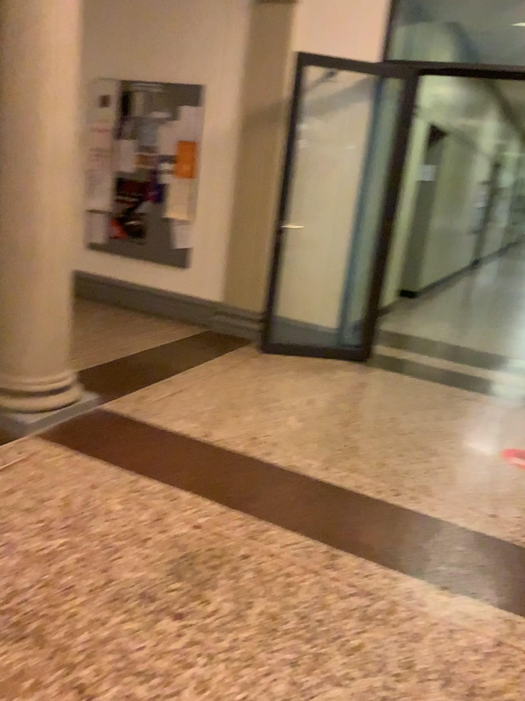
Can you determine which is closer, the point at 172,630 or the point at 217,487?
the point at 172,630

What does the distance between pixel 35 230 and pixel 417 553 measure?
229 centimetres

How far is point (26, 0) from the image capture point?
2867 mm

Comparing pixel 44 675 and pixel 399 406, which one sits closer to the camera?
pixel 44 675

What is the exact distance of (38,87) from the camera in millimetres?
2960

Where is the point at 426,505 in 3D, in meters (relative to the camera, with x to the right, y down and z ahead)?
(0.77, 0.73, 3.01)

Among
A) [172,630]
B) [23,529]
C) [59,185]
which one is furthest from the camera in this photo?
[59,185]

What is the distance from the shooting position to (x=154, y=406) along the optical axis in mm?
3776

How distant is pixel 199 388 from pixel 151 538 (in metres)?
1.76

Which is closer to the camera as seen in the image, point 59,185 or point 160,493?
point 160,493

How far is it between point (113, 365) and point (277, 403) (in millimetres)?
1201

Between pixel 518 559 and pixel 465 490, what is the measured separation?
0.58 meters

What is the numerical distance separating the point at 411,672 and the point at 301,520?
2.87ft

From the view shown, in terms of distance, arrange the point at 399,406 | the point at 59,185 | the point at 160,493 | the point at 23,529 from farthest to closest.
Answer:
the point at 399,406
the point at 59,185
the point at 160,493
the point at 23,529

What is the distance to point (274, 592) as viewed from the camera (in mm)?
2245

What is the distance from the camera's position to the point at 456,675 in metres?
1.96

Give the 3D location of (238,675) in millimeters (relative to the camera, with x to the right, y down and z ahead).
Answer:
(-69, 932, 1845)

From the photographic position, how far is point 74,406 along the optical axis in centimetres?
356

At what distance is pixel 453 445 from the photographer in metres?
3.77

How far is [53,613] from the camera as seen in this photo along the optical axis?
200 cm

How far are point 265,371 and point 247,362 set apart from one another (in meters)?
0.22

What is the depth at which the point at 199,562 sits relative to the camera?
2360mm

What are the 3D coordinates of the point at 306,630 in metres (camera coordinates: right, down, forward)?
(0.14, 0.90, 2.07)
